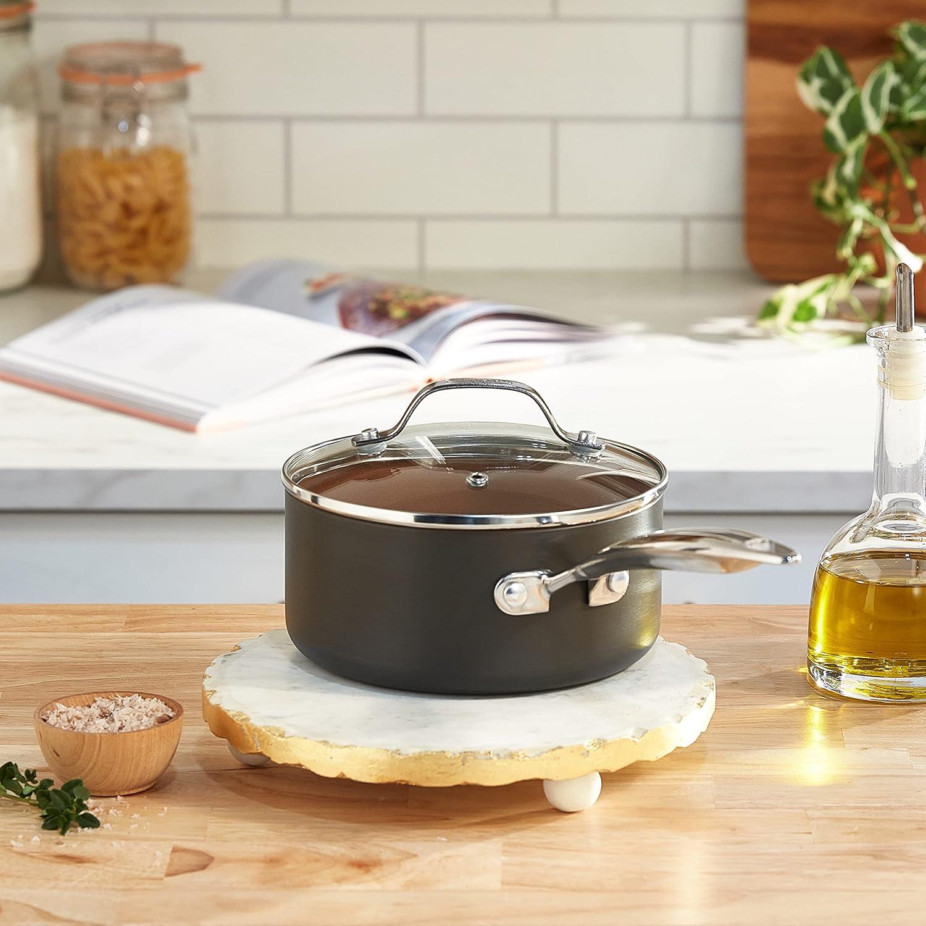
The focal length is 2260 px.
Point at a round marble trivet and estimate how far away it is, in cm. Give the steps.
Pixel: (455, 726)
Edges: (203, 715), (707, 726)
Span in the image = sqrt((707 - 203)**2 + (726 - 715)**2) = 504 px
Actual span ~ 21.2 cm
Depth = focal length * actual span / span in the image = 2260 * 21.2 / 504 = 95.1 cm
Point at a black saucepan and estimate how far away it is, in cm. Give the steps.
Pixel: (483, 554)
Edges: (286, 554), (797, 554)
Span in the image = 797 - 286 = 511 px
Actual span ~ 21.7 cm
Depth = focal length * actual span / span in the image = 2260 * 21.7 / 511 = 96.0 cm
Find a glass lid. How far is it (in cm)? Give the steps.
Pixel: (475, 474)
Edges: (283, 471), (664, 477)
Span in the image = sqrt((664 - 283)**2 + (477 - 471)**2) = 381 px
Actual span ~ 16.7 cm
Depth = focal length * actual span / span in the image = 2260 * 16.7 / 381 = 99.1 cm
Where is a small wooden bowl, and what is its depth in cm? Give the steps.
Pixel: (108, 749)
Edges: (40, 746), (175, 751)
Span in the image = sqrt((175 - 40)**2 + (751 - 746)**2) = 135 px
Actual span ~ 5.7 cm
Depth = focal length * actual span / span in the image = 2260 * 5.7 / 135 = 95.4 cm
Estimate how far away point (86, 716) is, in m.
0.967
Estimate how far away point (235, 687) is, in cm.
98.9
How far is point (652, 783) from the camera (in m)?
0.971
